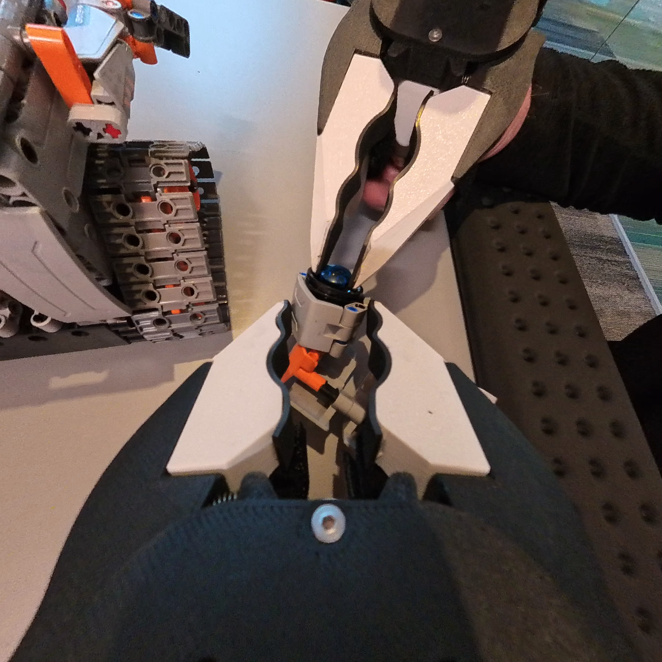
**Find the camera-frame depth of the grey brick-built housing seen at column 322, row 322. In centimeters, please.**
approx. 12.8 cm

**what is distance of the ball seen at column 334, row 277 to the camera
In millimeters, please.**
approx. 137 mm

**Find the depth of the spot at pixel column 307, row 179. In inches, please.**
approx. 9.2 in

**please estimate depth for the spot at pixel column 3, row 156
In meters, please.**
approx. 0.069 m

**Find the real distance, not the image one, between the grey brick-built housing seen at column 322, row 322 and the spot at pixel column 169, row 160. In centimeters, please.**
approx. 9.2 cm

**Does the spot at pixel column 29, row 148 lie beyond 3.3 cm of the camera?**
yes

